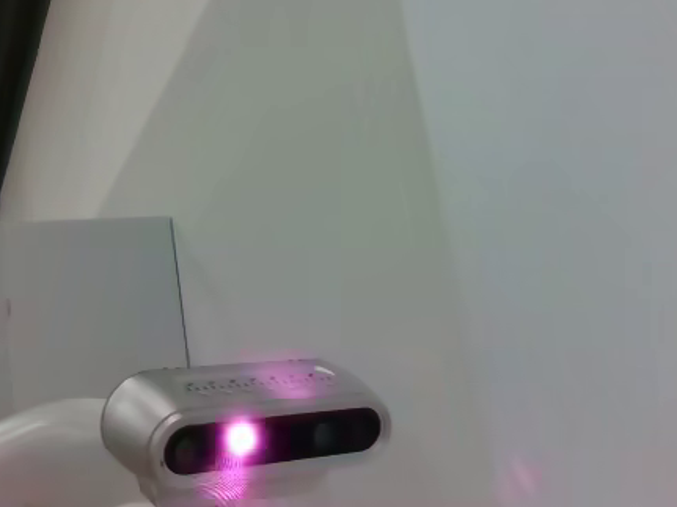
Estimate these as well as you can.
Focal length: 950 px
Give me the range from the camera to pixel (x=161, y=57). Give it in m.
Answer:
2.17 m
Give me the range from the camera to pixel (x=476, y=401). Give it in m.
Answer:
0.90 m
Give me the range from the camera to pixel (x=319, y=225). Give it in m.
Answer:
1.34 m
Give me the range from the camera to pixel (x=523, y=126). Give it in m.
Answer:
0.79 m
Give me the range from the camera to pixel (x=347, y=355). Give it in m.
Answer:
1.26 m
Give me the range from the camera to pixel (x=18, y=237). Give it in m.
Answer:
2.22 m
